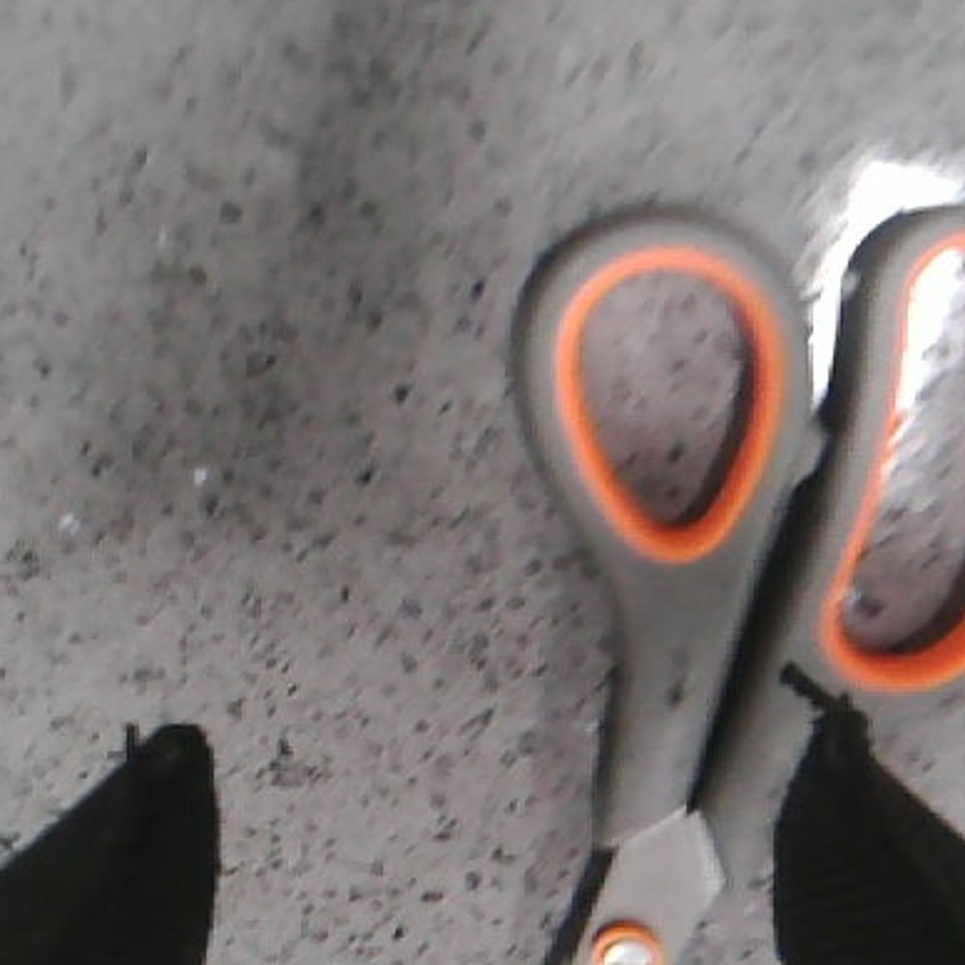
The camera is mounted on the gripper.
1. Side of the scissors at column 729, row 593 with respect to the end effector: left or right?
right
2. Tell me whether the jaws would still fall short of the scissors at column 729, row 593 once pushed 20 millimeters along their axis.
yes
